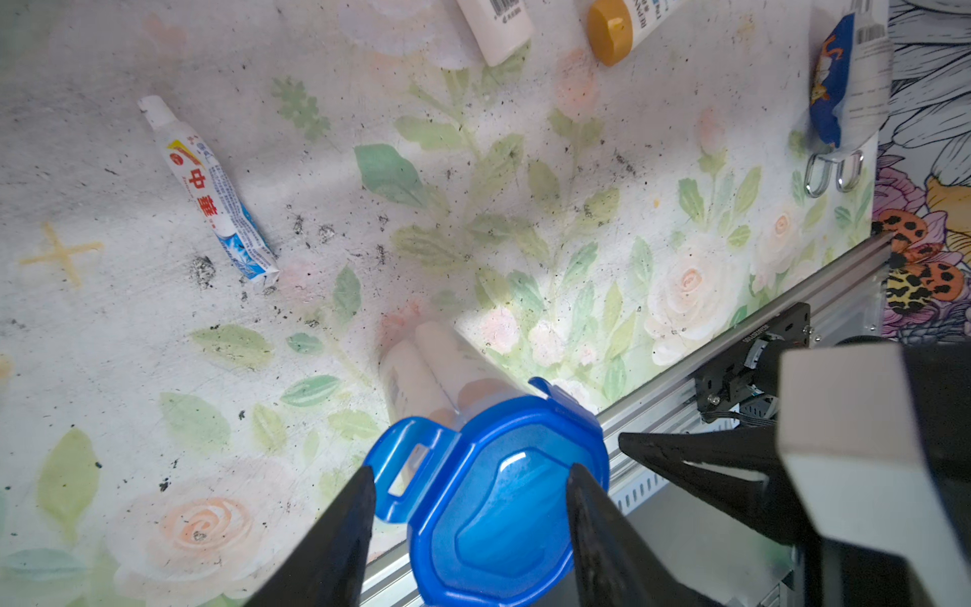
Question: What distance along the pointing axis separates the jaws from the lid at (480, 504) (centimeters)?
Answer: 1.8 cm

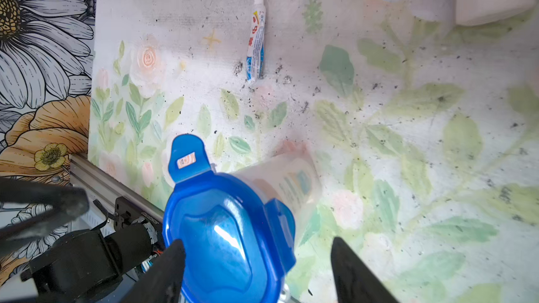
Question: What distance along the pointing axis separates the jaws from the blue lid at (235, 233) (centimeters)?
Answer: 2.2 cm

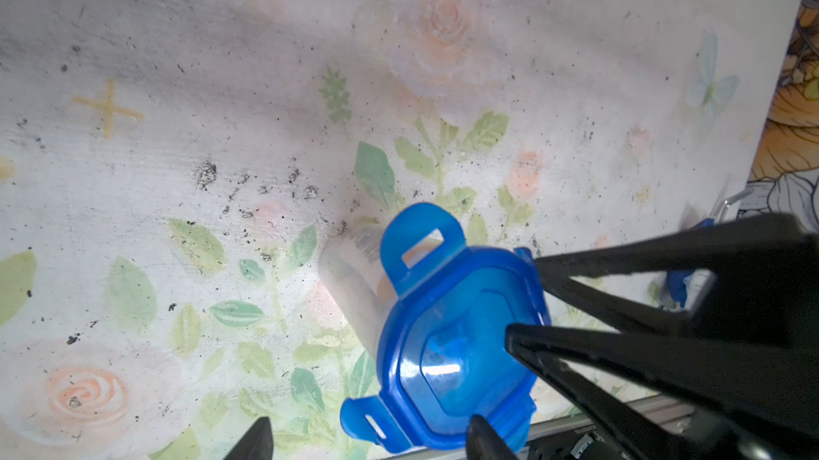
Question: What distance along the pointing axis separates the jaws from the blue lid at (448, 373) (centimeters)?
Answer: 3.7 cm

